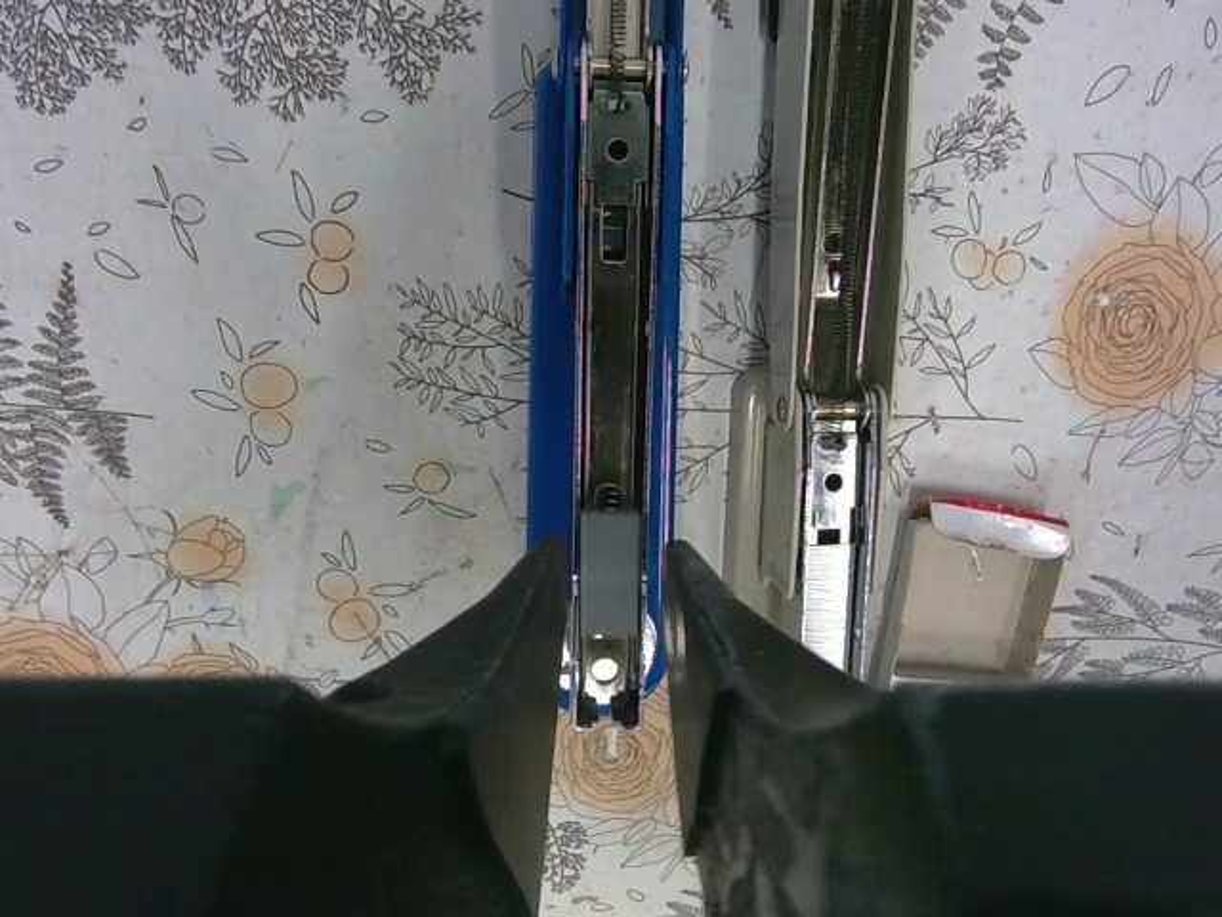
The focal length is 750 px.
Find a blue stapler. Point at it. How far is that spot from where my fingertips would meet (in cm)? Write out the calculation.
Where the fingertips would meet: at (614, 560), depth ≈ 14.9 cm
Blue stapler: at (608, 115), depth ≈ 14.1 cm
Forward = object depth − fingertip depth = 14.1 − 14.9 = -0.8 cm
Right of the fingertips ≈ -0.1 cm
Down from the fingertips ≈ -8.5 cm
Distance = √(forward² + right² + down²) = √((-0.8)² + (-0.1)² + (-8.5)²) = 8.5 cm
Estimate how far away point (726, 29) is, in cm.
16.5
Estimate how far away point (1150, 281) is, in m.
0.184
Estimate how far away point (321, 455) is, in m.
0.178
